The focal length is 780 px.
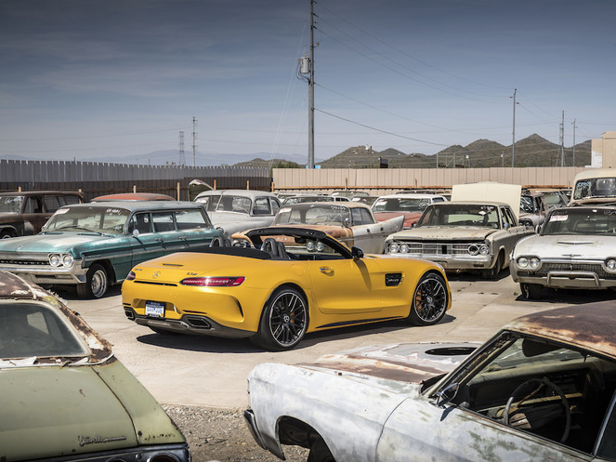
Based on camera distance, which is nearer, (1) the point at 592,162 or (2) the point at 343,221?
(2) the point at 343,221

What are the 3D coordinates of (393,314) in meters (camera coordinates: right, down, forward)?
(1.08, 1.05, 9.84)

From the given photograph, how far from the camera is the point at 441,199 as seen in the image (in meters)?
21.9

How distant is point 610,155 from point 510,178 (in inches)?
853

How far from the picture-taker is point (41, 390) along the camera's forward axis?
385 centimetres

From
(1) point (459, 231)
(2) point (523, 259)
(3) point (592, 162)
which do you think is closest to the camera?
(2) point (523, 259)

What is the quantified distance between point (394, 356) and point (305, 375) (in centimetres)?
66

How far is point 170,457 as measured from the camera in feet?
11.8

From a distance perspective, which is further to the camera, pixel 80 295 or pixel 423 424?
pixel 80 295

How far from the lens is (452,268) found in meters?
14.7

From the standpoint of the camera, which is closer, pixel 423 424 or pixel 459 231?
pixel 423 424

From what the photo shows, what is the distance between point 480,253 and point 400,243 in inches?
60.2

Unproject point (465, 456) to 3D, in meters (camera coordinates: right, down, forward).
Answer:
(0.66, 0.95, 3.30)

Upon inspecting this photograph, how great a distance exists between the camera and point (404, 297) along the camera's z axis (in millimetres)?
9943

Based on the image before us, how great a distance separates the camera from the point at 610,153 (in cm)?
6184

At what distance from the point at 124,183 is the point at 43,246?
23465 millimetres

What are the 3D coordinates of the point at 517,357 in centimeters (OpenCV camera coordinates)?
(114, 69, 425)

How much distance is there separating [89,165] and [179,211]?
19692 millimetres

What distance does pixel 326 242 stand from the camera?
9476mm

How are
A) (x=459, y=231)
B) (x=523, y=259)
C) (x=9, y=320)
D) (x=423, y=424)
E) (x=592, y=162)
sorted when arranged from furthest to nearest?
1. (x=592, y=162)
2. (x=459, y=231)
3. (x=523, y=259)
4. (x=9, y=320)
5. (x=423, y=424)

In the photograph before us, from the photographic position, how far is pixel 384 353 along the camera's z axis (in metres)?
4.86

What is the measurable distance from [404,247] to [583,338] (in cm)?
1181

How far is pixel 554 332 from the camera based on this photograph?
338 centimetres
